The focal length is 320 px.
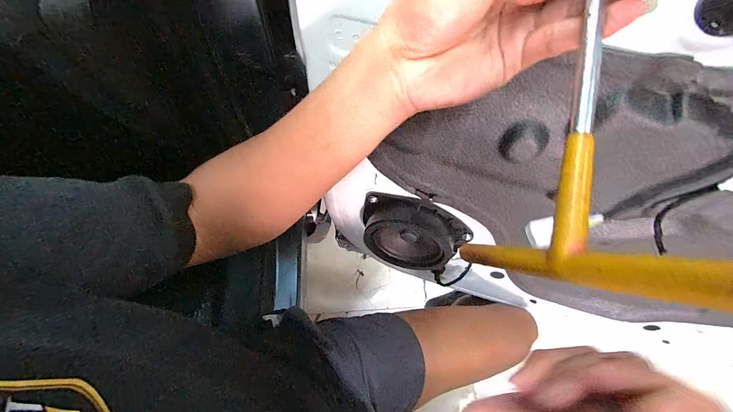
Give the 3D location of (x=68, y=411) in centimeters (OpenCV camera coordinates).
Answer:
(-15.0, 10.3, 16.0)

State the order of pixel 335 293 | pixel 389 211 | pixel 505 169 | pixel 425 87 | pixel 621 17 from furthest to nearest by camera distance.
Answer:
pixel 335 293, pixel 389 211, pixel 505 169, pixel 425 87, pixel 621 17

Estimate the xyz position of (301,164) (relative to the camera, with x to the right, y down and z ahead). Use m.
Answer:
(-0.051, -0.032, 0.249)

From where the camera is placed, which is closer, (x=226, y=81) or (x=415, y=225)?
(x=226, y=81)

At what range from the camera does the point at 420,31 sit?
0.175 meters

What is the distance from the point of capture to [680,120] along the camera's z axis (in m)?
0.252

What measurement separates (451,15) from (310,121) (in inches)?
4.60

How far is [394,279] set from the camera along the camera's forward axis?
1.128m

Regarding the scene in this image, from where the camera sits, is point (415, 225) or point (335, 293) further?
point (335, 293)

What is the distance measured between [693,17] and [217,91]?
1.448ft

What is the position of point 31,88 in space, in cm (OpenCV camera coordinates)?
(-31.6, -11.1, 30.1)

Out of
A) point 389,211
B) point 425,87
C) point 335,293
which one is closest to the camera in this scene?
point 425,87

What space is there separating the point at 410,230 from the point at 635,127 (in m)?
0.302

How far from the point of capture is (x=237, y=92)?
0.405 m

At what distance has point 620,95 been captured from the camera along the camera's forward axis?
257mm

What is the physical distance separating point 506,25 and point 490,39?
0.012 meters

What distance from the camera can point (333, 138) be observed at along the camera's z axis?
232 millimetres

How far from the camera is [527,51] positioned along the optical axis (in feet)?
0.607

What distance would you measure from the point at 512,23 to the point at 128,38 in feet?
1.140

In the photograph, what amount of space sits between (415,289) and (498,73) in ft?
3.204

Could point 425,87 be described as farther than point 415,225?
No

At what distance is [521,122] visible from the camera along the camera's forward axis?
0.300 m

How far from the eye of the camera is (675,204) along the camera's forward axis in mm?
311
